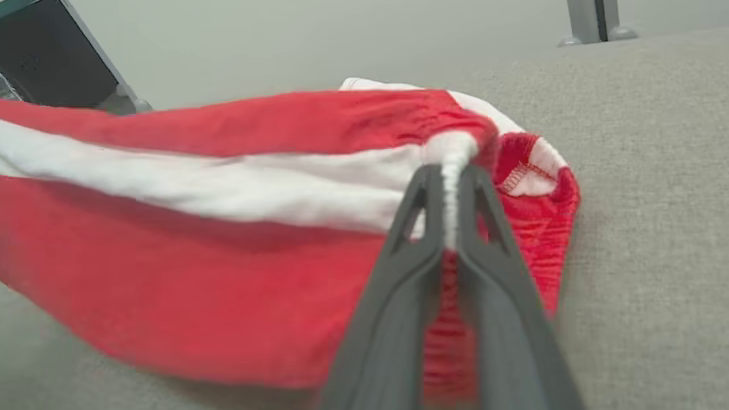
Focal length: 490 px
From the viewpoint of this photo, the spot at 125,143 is 19.8 centimeters away.
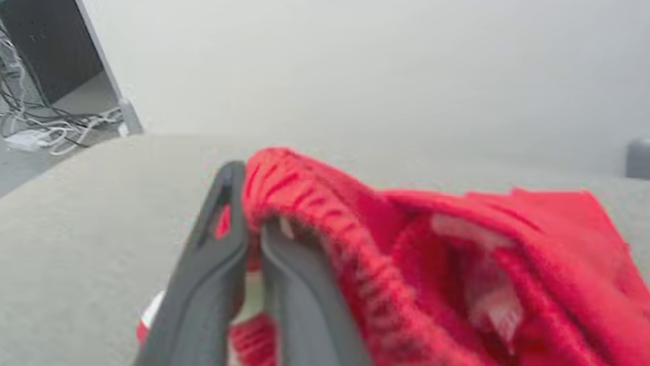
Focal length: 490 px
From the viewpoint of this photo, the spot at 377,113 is 72.0 centimeters away.
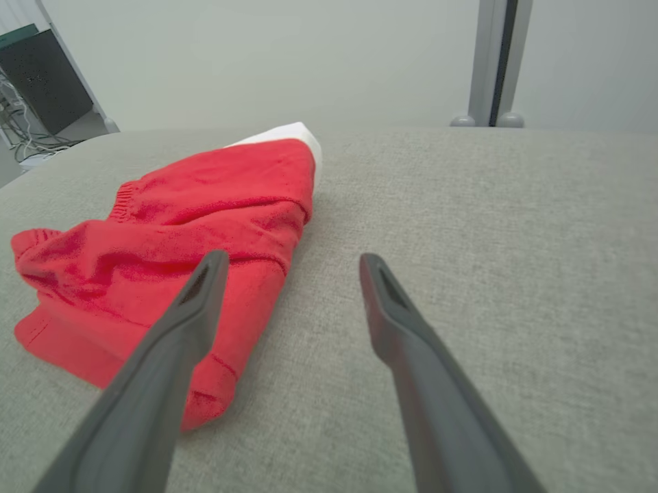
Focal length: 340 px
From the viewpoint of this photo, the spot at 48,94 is 141.2 centimeters away.
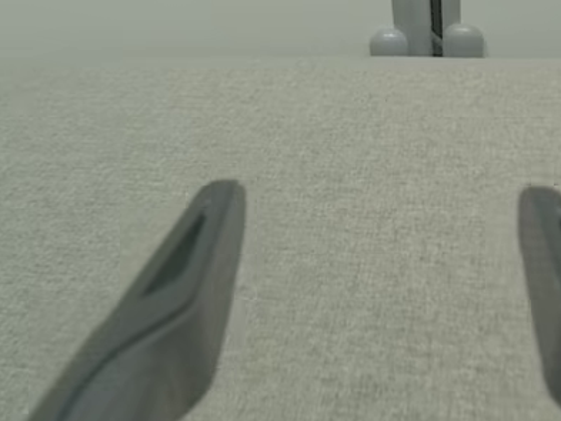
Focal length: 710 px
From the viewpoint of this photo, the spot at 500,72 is 33.7 centimeters away.
